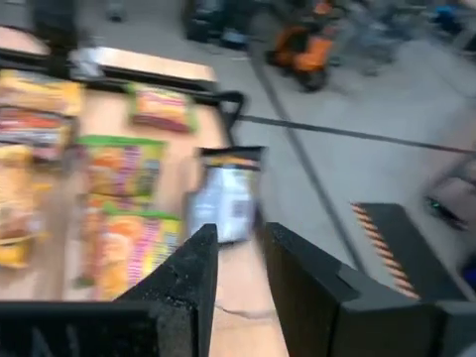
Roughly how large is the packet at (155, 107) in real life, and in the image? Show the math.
Real span ≈ 14.1 cm
Edges: (131, 102), (194, 115)
Apparent span = √((194 - 131)² + (115 - 102)²) = 64 px
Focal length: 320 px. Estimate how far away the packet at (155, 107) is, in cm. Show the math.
Depth = focal length · real span / apparent span = 320 · 14.1 / 64 = 70.5 cm
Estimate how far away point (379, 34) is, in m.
3.588
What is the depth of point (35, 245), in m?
0.451
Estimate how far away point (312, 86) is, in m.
2.912
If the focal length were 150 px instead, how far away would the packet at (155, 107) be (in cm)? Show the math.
Depth = focal length · real span / apparent span = 150 · 14.1 / 64 = 33.0 cm
